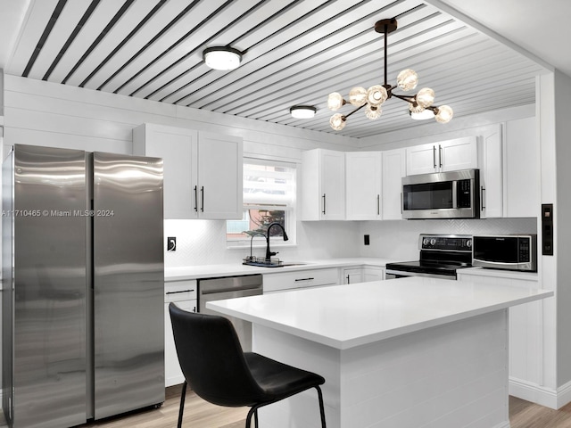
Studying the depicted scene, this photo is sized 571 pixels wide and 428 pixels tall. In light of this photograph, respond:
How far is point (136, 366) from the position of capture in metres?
3.08

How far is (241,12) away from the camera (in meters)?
2.38

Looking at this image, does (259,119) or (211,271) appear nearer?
(211,271)

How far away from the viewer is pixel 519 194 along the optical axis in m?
3.79

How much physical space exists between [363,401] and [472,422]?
0.93 metres

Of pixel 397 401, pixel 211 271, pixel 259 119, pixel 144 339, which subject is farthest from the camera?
pixel 259 119

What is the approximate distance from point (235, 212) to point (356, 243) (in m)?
2.09

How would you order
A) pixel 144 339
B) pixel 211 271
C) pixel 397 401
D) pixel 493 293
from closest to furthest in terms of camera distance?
1. pixel 397 401
2. pixel 493 293
3. pixel 144 339
4. pixel 211 271

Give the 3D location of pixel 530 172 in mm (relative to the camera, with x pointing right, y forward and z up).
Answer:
(1998, 3691, 338)

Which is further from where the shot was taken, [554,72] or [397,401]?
[554,72]

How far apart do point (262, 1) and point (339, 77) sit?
129 centimetres

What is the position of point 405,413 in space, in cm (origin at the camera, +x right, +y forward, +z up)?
(55, 209, -92)

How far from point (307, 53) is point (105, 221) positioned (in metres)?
1.72

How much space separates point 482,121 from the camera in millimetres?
4531

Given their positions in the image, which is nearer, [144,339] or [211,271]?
[144,339]

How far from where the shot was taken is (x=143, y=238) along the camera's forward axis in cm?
312

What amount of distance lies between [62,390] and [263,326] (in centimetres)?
144

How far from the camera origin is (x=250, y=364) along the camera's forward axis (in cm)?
206

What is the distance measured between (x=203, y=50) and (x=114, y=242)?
1388mm

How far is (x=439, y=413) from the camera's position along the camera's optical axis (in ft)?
7.39

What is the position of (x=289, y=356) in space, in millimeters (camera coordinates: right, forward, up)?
(19, 2162, -680)

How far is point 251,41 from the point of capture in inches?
108

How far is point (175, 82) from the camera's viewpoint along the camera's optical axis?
354 centimetres
